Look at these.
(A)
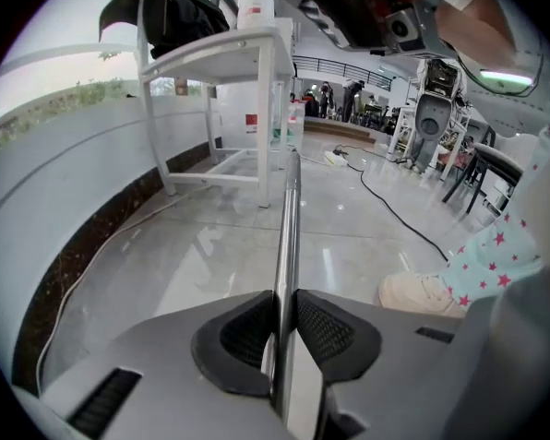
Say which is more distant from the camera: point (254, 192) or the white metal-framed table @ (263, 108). point (254, 192)
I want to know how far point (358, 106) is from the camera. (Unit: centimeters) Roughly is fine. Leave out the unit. 259
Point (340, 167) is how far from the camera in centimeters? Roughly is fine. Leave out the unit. 70
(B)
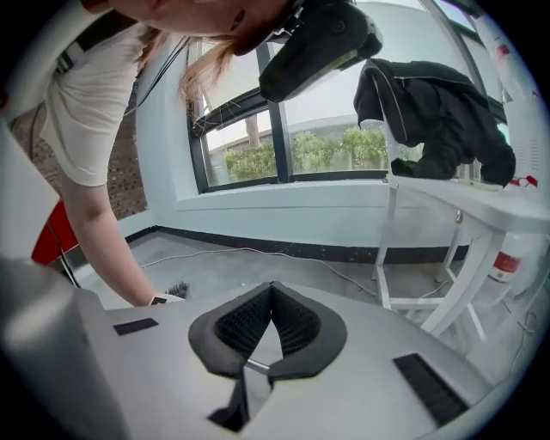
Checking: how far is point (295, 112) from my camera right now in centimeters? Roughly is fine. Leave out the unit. 73
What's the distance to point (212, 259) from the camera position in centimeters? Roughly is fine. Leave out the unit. 75
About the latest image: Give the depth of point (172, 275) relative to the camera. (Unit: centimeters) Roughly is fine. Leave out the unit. 60
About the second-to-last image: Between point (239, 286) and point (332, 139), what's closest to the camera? point (239, 286)
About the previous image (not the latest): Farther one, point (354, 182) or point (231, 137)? point (231, 137)
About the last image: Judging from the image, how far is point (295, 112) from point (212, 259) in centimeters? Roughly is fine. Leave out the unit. 111
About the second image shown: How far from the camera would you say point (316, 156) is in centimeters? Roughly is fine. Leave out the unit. 80
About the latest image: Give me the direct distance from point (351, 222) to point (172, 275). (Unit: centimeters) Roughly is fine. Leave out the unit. 100
